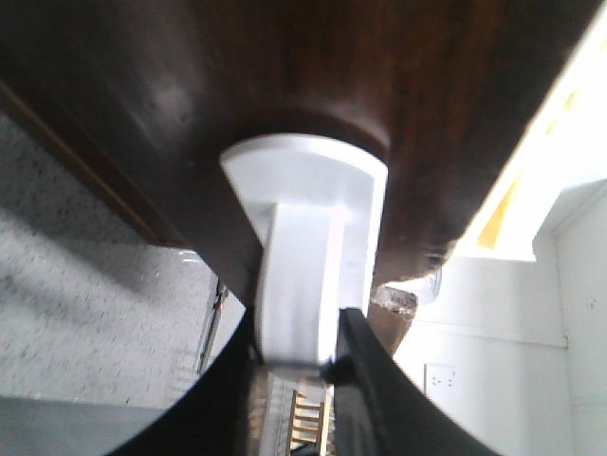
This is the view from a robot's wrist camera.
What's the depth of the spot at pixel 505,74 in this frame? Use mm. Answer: 73 millimetres.
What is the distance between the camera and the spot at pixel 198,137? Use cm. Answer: Depth: 9.7 centimetres.
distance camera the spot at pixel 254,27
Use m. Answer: It's about 0.071 metres away.
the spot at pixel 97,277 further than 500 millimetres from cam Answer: no
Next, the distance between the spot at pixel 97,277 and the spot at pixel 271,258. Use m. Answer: roughly 0.247 metres
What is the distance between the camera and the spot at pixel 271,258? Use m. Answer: I'd estimate 0.095 metres.
